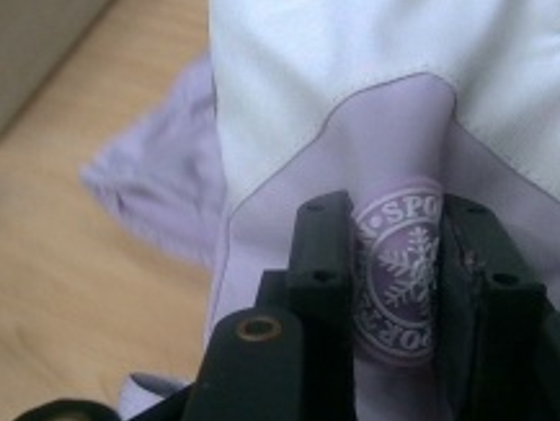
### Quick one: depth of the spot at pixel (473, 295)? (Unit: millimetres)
76 mm

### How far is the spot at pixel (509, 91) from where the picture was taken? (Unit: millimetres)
102 mm

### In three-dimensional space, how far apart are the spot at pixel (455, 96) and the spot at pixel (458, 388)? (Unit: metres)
0.050 m

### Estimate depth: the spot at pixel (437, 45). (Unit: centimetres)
9.7 cm

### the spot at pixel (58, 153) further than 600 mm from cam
No

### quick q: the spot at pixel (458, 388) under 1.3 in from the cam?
No

